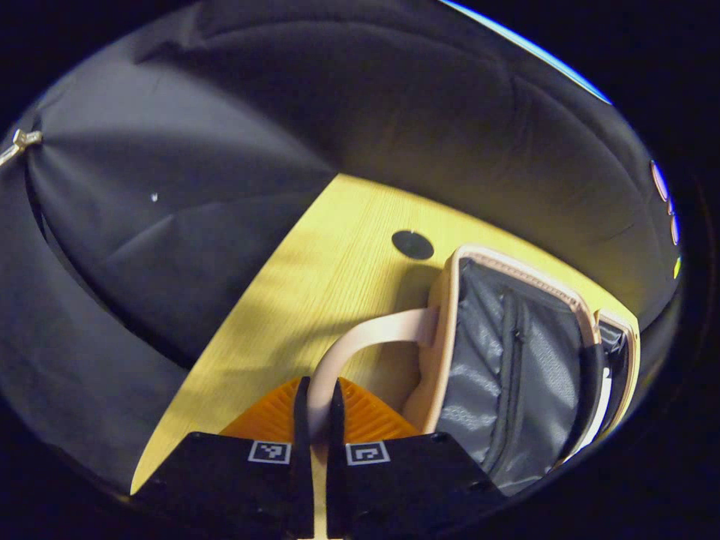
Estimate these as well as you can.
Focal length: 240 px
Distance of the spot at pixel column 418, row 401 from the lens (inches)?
The spot at pixel column 418, row 401 sits about 5.5 inches away.
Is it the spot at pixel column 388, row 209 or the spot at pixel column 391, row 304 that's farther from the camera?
Probably the spot at pixel column 388, row 209.
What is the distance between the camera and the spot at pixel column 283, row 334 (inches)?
Close to 7.5 inches.
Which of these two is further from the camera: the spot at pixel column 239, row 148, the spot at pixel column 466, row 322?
The spot at pixel column 239, row 148 lies farther out.
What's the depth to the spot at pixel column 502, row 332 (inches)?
It's roughly 7.1 inches from the lens.
